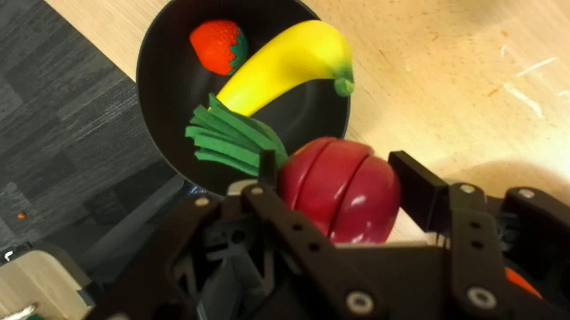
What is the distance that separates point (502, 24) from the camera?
260 millimetres

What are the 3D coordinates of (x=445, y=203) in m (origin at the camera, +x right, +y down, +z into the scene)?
(0.059, 0.015, 0.121)

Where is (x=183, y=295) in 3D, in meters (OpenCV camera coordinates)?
(-0.024, 0.031, 0.076)

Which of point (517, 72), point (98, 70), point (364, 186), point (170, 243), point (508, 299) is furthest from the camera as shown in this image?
point (98, 70)

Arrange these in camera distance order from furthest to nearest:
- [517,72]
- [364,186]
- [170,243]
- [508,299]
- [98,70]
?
[98,70], [517,72], [364,186], [170,243], [508,299]

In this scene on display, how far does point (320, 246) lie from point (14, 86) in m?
1.760

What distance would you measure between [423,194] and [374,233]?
26 mm

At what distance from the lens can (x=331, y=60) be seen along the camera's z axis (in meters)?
0.203

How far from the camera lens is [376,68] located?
0.293m

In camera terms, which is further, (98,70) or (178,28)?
(98,70)

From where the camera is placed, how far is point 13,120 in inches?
55.84

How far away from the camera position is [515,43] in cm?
26.1

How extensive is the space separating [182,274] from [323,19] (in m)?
0.264

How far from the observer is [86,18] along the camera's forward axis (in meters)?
0.353

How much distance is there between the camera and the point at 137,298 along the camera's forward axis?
2.88 inches

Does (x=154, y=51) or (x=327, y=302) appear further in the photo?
(x=154, y=51)

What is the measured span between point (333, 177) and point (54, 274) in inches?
32.12

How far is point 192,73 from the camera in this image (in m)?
0.311

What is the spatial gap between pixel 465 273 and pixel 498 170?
0.870ft

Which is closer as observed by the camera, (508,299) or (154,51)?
(508,299)

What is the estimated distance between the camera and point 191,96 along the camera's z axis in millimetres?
319

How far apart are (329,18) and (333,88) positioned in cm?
6.3

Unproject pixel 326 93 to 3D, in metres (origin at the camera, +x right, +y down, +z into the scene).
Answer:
(0.037, -0.062, 0.297)
